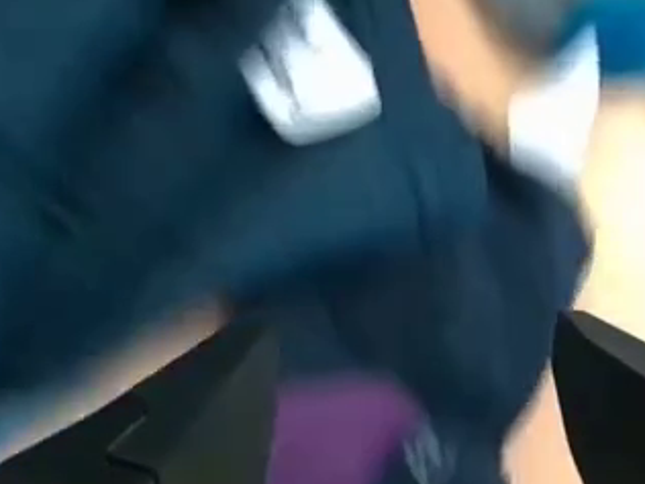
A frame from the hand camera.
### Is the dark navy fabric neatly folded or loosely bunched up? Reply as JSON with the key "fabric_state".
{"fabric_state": "loosely bunched up"}

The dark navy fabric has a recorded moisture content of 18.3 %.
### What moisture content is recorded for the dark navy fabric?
The recorded moisture content of the dark navy fabric is 18.3 %.

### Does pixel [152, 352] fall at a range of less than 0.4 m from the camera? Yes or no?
yes

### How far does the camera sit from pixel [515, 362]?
about 0.178 m

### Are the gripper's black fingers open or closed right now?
The gripper is open, with its two black fingers well apart.

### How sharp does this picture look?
It is very blurry, with the fabric smeared as if by motion.

